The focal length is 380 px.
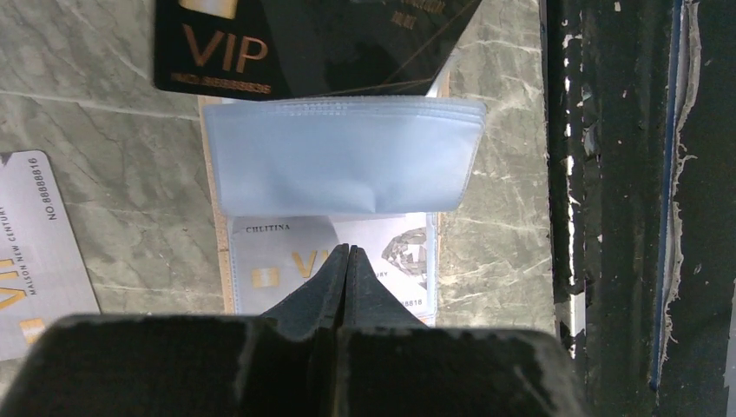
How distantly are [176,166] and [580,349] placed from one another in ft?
0.819

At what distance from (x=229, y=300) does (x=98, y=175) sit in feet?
0.245

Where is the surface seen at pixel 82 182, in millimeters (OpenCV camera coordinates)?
(-114, -11, 149)

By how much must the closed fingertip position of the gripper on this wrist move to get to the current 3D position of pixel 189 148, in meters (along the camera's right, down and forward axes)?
(-0.067, -0.043, 0.004)

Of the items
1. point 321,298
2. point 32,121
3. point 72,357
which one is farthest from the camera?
point 32,121

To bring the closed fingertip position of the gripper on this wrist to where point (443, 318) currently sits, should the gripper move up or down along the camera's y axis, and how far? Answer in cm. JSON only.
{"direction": "down", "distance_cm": 4.1}

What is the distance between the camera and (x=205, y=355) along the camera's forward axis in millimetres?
32

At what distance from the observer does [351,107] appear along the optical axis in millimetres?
119

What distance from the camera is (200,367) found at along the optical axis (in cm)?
3.1

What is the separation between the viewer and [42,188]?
0.146m

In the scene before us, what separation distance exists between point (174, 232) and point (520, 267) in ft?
0.574

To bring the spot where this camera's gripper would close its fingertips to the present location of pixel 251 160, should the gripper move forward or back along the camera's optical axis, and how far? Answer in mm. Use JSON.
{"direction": "back", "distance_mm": 24}

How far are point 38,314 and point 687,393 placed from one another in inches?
15.32

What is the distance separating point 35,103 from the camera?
0.138 meters

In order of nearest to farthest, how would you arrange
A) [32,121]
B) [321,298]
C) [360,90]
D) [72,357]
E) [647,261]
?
1. [72,357]
2. [321,298]
3. [360,90]
4. [32,121]
5. [647,261]

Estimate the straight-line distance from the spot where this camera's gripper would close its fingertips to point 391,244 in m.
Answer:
0.028

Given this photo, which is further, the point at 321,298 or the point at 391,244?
the point at 391,244

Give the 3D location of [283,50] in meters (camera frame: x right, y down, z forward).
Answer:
(-0.022, -0.043, 0.099)

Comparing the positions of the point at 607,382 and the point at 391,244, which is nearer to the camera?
the point at 391,244

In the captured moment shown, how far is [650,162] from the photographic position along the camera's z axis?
0.204 m

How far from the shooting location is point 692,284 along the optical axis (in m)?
0.231

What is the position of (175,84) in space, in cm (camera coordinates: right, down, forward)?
(-4.8, -3.2, 9.3)

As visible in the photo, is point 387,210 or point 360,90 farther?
point 387,210

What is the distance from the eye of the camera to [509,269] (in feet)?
0.673

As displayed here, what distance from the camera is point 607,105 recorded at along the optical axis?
0.189m

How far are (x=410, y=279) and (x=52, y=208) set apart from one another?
0.502 ft

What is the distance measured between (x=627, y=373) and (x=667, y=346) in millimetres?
30
